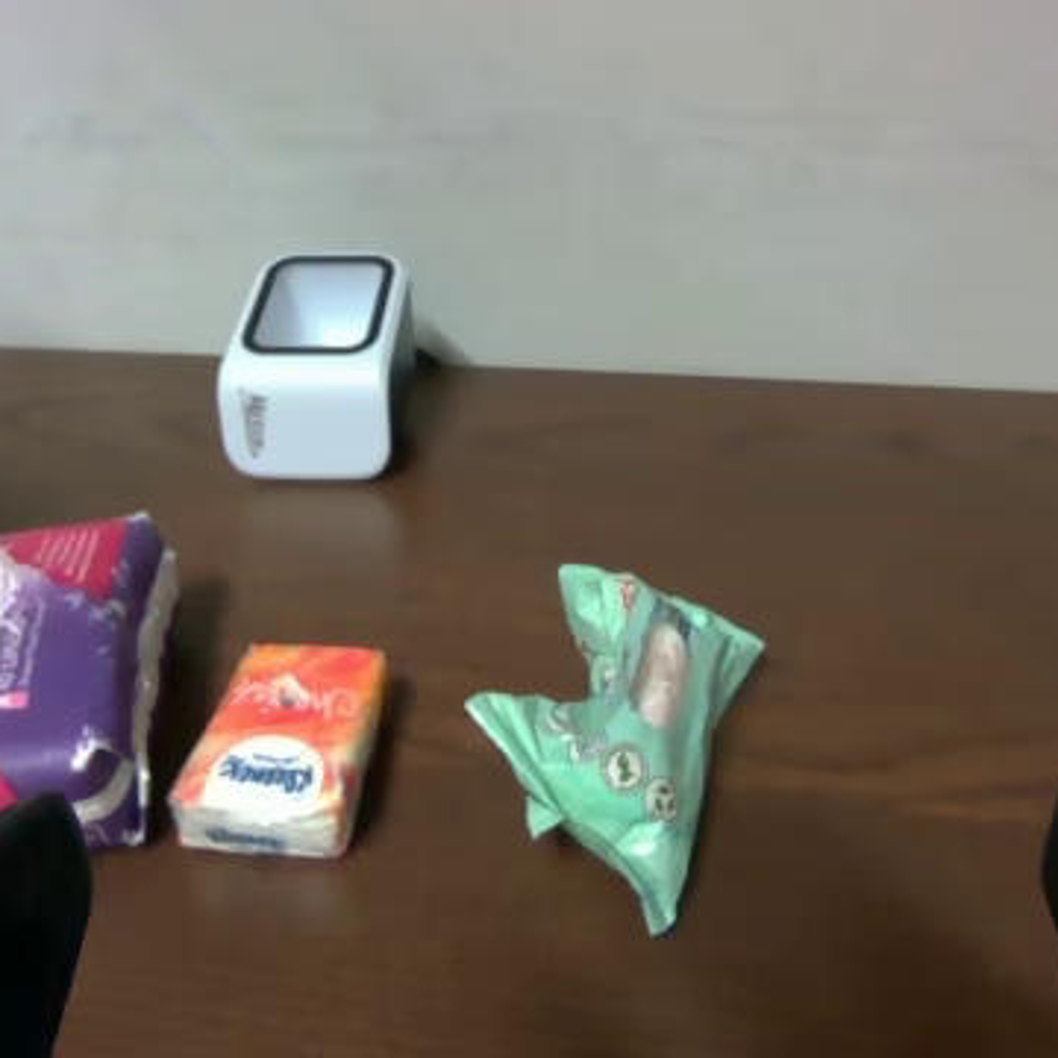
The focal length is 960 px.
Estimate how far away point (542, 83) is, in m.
0.520
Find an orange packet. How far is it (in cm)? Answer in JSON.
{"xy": [268, 789], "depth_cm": 28.2}
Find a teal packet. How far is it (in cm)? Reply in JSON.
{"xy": [606, 753], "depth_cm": 27.7}
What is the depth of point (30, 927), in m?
0.081
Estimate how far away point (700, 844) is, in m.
0.297
